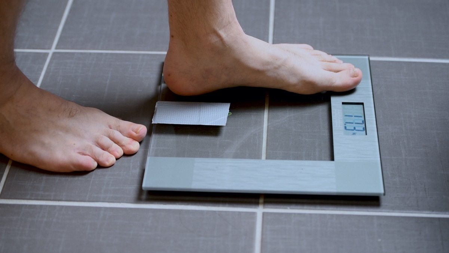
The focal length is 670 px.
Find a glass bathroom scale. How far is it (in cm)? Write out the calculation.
Location: (264, 174)
Endpoints: (146, 165), (377, 140)
Span in pixels = √((377 - 146)² + (165 - 140)²) = 232 px
Physical span ≈ 29.8 cm
Distance from the camera = focal length × physical span / span in pixels = 670 × 29.8 / 232 = 86.1 cm
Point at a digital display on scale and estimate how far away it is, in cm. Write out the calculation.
Location: (354, 119)
Endpoints: (351, 102), (357, 135)
Span in pixels = √((357 - 351)² + (135 - 102)²) = 34 px
Physical span ≈ 4.4 cm
Distance from the camera = focal length × physical span / span in pixels = 670 × 4.4 / 34 = 86.7 cm
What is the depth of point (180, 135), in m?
0.893
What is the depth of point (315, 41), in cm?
100.3
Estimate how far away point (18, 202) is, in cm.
85.3
